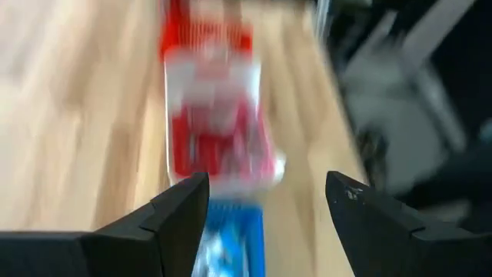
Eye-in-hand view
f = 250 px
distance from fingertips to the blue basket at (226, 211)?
7.8 inches
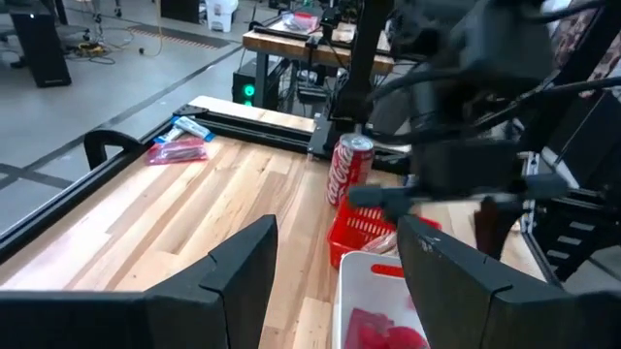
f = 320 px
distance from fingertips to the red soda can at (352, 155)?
15.1 inches
